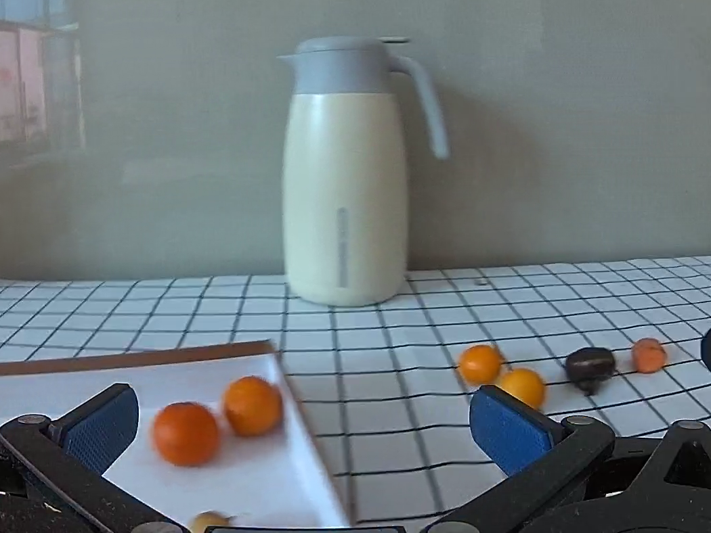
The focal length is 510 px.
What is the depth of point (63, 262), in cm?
64.1
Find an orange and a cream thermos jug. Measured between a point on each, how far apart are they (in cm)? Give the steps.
Orange: at (183, 430), depth ≈ 28.1 cm
Cream thermos jug: at (345, 164), depth ≈ 47.7 cm
Difference in the image plane ≈ 22.2 cm
Depth difference = 47.7 - 28.1 = 19.6 cm
Total distance = √(difference in the image plane² + depth difference²) = √(22.2² + 19.6²) = 29.6 cm
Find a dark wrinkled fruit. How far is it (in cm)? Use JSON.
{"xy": [590, 366], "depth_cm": 33.3}
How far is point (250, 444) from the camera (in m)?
0.309
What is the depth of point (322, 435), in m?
0.323
